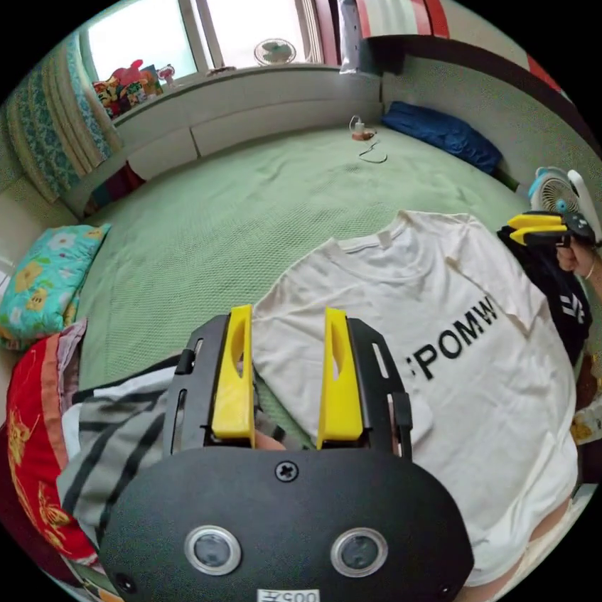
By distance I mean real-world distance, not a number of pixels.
What's the distance between the point at (320, 215) and the point at (168, 369)? 41.1 cm
Please report the distance between the lens and the point at (168, 369). 21.1 cm
camera to the point at (255, 241) distance pls 38.4 cm
Any idea how far the point at (142, 296) is from the point at (334, 192)? 52.9 cm
